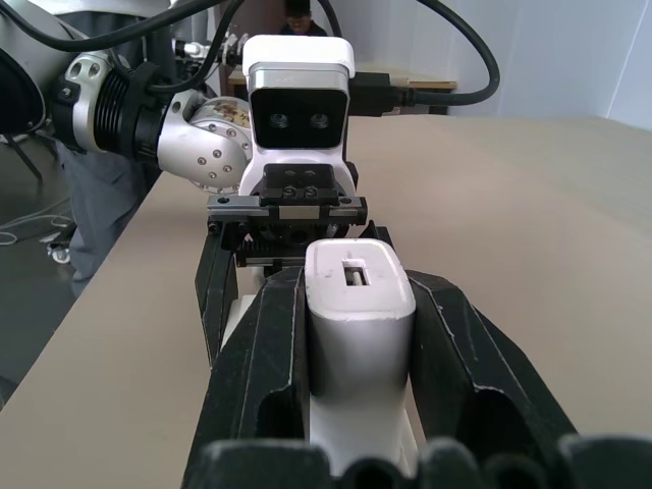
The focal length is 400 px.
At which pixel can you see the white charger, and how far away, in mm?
[357, 294], 80 mm

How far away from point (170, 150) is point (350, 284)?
200mm

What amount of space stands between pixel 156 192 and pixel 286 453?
342mm

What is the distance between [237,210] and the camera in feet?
0.567

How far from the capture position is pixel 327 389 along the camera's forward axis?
0.083 m

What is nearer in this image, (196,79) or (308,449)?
(308,449)

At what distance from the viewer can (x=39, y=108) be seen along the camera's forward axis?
23.8 centimetres

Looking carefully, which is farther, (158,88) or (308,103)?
(158,88)

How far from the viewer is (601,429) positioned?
15.3 centimetres

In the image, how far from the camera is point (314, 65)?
156 millimetres

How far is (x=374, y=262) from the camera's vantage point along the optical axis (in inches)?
3.64

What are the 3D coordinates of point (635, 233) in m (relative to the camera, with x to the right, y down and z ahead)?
(0.260, -0.009, 0.329)

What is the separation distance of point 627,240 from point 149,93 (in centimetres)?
36.5

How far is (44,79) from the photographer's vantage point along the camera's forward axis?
231 mm

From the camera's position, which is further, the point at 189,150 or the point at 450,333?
the point at 189,150

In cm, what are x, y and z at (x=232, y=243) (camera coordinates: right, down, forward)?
(-3.9, 0.0, 17.9)

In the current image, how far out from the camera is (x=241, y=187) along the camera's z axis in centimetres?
21.0

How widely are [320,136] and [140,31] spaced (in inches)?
4.22
